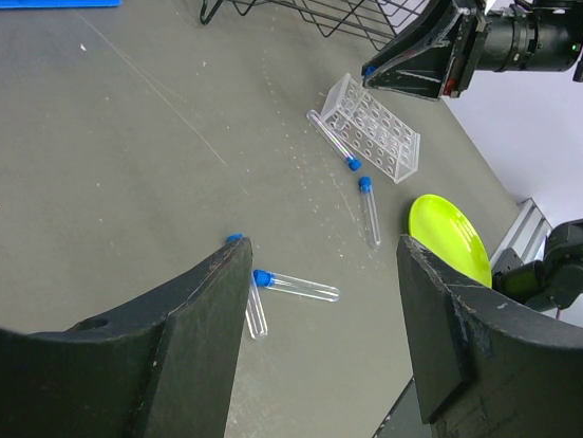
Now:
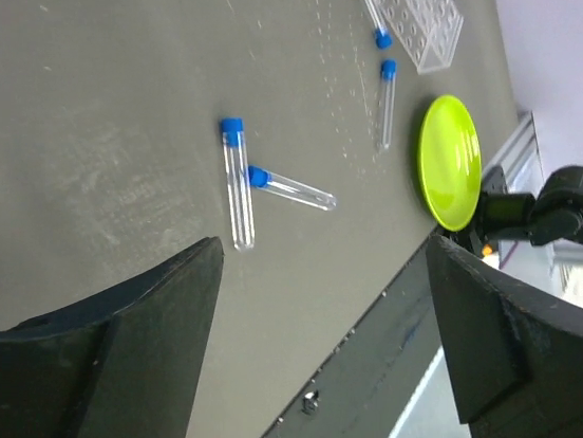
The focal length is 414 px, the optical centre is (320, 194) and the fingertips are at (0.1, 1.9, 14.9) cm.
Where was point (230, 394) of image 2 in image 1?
out of view
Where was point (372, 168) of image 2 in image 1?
[371, 264]
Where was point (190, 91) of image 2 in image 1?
[201, 222]
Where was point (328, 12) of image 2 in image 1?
[302, 153]
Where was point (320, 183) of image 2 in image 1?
[322, 279]
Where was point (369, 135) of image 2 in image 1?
[360, 237]
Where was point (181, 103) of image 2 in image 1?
[194, 231]
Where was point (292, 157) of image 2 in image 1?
[292, 261]
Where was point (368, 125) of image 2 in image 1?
[357, 229]
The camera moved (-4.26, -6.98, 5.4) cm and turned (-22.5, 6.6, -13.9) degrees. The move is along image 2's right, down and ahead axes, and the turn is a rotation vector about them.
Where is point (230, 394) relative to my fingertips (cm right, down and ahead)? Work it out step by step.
Match in image 1: out of view, so can't triangulate
Depth ≈ 26.0 cm
Right of the camera = (x - centre x) · depth / focal length = (230 - 320) · 26.0 / 414 = -5.7 cm
Down from the camera = (y - centre y) · depth / focal length = (394 - 194) · 26.0 / 414 = 12.6 cm
From the fingertips = (right, down, depth) - fingertips = (-5.7, 12.6, 26.0) - (0.1, 1.9, 14.9) = (-5.8, 10.7, 11.1) cm
Between the fingers? no
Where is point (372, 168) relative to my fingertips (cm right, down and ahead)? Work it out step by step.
Match in image 1: (371, 264)
Lens distortion: small
Without the rotation = (371, 264) rotated by (22.5, -6.6, 13.9) degrees = (325, 105)
Shift in y = 105 - 168 = -63 px
Pixels from centre = 105 - 194 = -89 px
Depth = (focal length · move down - pixels from centre · move ahead) / shift = (414 · (-6.98) - (-89) · 5.4) / (-63) = (-2889.72 - (-480.6)) / (-63) = -2409.12 / (-63) = 38.2 cm
Right of the camera = (x - centre x) · depth / focal length = (372 - 320) · 38.2 / 414 = 4.8 cm
Down from the camera = (y - centre y) · depth / focal length = (168 - 194) · 38.2 / 414 = -2.4 cm
From the fingertips = (right, down, depth) - fingertips = (4.8, -2.4, 38.2) - (0.1, 1.9, 14.9) = (4.7, -4.3, 23.3) cm
Between the fingers? no
